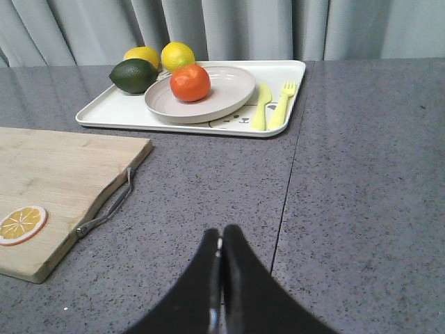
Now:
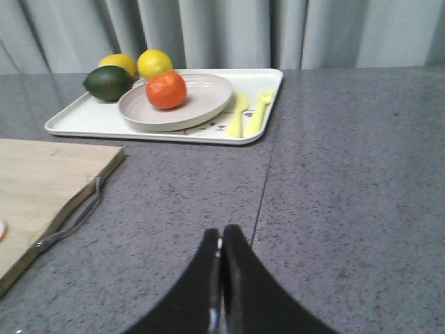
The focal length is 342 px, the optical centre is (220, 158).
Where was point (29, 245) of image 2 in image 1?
[69, 230]
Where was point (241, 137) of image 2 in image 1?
[265, 130]
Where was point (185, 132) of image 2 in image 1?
[209, 124]
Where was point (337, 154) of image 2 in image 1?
[362, 148]
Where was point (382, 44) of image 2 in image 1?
[408, 35]
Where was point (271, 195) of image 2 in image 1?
[296, 188]
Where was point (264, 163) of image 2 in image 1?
[289, 155]
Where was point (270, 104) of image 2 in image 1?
[293, 96]
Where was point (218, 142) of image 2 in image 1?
[243, 134]
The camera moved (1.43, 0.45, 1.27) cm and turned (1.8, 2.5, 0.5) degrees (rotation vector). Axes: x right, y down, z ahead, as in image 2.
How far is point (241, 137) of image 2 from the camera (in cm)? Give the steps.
Same point in image 1: (265, 130)
Lens distortion: small
Without the rotation = (265, 130) rotated by (-1.8, -2.5, -0.5) degrees = (250, 141)
Shift in x = 250 - 241 = 9 px, too small to triangulate
Depth ≈ 49.7 cm
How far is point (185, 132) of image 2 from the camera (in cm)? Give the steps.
Same point in image 1: (209, 124)
Lens distortion: small
Without the rotation = (209, 124) rotated by (-1.8, -2.5, -0.5) degrees = (194, 135)
Shift in x = 194 - 185 = 9 px, too small to triangulate
Depth ≈ 53.3 cm
